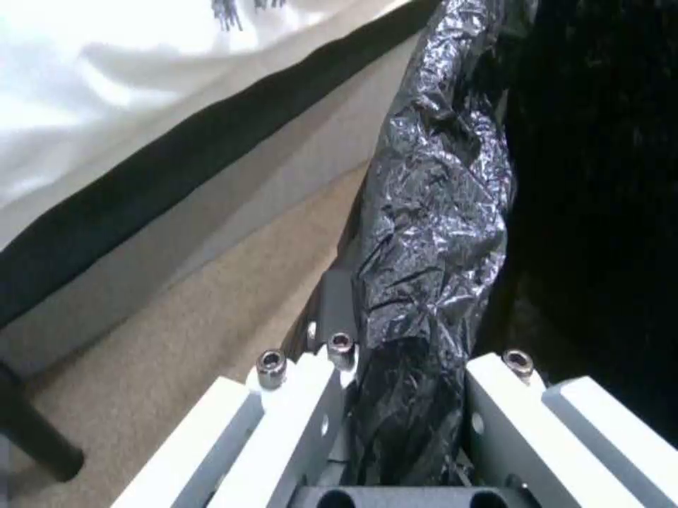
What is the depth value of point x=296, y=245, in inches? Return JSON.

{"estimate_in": 22.9}

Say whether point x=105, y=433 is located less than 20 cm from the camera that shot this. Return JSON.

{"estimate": false}

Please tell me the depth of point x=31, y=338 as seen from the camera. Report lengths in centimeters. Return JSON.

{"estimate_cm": 40.7}

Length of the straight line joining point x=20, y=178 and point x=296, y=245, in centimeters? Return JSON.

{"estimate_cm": 40.0}

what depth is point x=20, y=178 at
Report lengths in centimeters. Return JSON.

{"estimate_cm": 19.5}

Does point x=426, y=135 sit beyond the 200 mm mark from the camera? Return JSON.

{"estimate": false}

